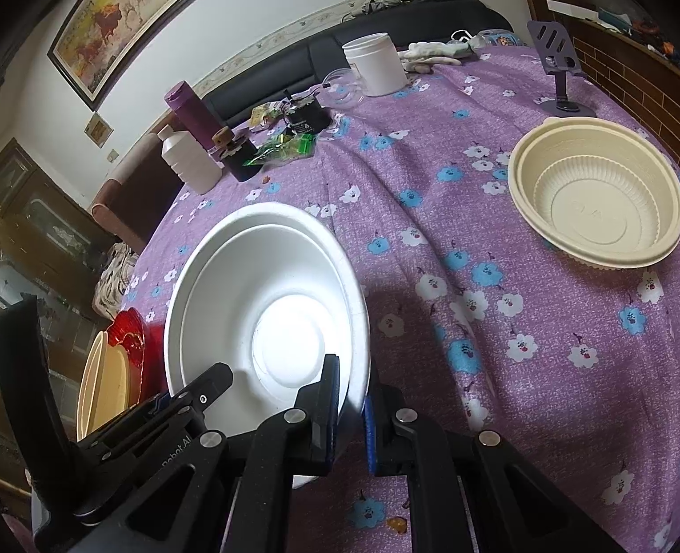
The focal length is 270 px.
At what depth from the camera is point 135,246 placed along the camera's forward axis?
48.09 inches

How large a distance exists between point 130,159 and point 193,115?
109.6cm

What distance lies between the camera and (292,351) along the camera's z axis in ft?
0.57

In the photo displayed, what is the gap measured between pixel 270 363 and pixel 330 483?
0.09 metres

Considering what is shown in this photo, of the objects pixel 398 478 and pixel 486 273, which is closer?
pixel 398 478

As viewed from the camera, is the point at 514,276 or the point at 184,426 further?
the point at 514,276

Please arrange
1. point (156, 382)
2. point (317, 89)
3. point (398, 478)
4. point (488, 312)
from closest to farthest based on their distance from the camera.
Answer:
point (398, 478) < point (488, 312) < point (156, 382) < point (317, 89)

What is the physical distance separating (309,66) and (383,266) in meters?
1.44

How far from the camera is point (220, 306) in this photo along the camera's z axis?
0.594ft

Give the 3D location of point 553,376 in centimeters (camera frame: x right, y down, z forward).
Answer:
(12.7, 5.7, 11.8)

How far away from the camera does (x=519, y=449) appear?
0.10 m

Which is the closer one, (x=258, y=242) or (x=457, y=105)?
(x=258, y=242)

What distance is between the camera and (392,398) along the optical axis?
9.2 cm

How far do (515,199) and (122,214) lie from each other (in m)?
1.57

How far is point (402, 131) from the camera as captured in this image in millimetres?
299

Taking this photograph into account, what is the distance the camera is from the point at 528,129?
223 mm

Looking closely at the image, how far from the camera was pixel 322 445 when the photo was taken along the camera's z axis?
6.9 cm

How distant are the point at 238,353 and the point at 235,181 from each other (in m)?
0.35

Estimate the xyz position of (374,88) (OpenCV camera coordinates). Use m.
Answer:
(0.056, -0.325, 0.387)

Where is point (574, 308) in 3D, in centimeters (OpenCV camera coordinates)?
(15.5, 1.9, 13.1)

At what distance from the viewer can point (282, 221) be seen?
0.15 m

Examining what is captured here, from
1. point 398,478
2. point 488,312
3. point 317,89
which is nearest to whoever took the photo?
point 398,478

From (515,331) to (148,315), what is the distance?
1.449 feet
